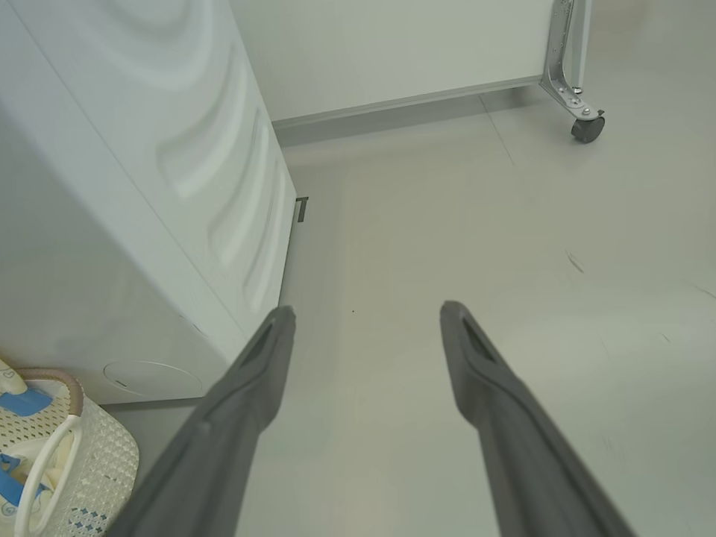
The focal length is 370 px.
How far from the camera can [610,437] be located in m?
0.38

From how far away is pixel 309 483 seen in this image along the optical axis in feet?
1.34

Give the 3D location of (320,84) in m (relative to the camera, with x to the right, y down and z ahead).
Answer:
(-0.076, -0.374, 0.736)

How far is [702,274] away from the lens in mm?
475

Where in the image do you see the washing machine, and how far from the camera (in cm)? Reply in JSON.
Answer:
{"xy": [79, 187], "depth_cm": 23.8}

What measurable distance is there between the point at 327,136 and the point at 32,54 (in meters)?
0.73

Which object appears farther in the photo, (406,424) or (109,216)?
(406,424)

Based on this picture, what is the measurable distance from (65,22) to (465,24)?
663 mm

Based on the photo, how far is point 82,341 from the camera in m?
0.37

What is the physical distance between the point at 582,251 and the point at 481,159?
0.29 meters

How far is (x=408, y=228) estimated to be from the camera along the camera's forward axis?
64.7cm

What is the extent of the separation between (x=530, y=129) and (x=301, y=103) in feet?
1.62

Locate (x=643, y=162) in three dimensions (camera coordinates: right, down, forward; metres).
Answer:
(0.527, -0.195, 0.641)

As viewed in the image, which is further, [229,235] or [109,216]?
[229,235]

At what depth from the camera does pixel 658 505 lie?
32.9cm

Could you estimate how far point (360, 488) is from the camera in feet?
1.29

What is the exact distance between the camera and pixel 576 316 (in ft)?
1.56

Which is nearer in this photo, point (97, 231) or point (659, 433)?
point (97, 231)
